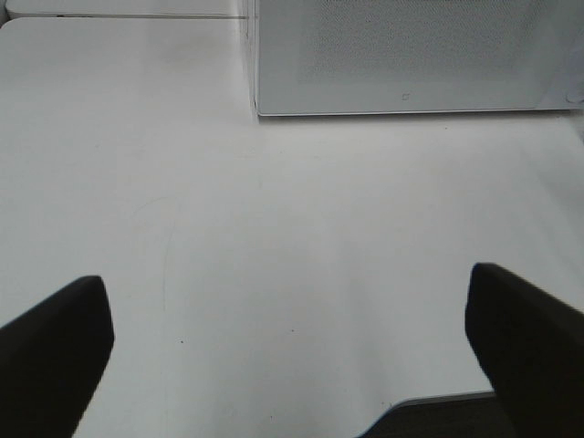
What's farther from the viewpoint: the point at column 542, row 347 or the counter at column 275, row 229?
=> counter at column 275, row 229
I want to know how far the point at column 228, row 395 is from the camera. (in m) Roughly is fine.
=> 0.34
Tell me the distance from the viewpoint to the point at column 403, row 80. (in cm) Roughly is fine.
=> 51
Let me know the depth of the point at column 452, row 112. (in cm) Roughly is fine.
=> 57
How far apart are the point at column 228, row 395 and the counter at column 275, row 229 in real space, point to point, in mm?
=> 158
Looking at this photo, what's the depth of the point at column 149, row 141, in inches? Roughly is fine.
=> 20
